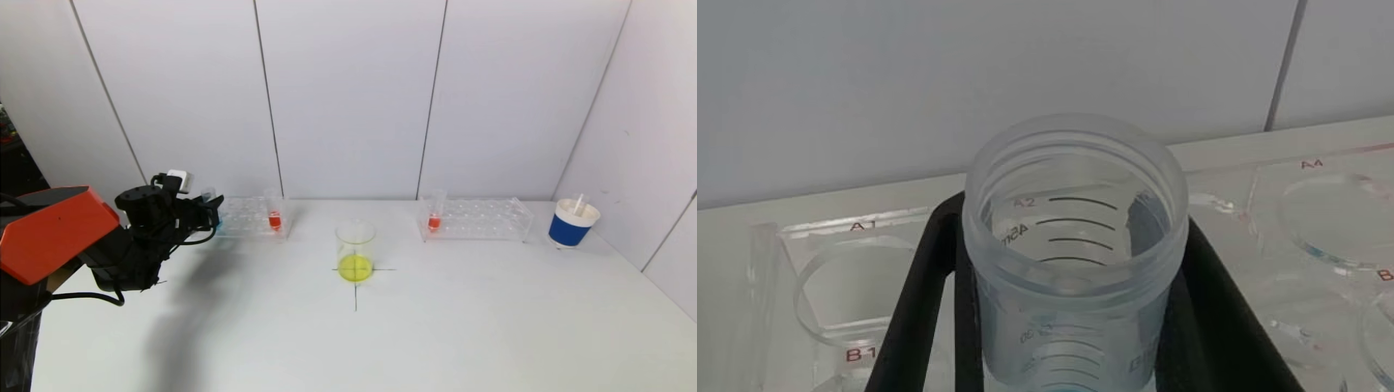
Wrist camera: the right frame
Question: Estimate the distance between the camera and the point at x=842, y=28. (in m)
Answer: 0.229

Question: Of the point at x=1263, y=109 and the point at x=810, y=303, which sits deeper in the scene?
Answer: point at x=1263, y=109

Question: Which has the larger depth value, the point at x=728, y=86 or the point at x=958, y=148?
Answer: point at x=958, y=148

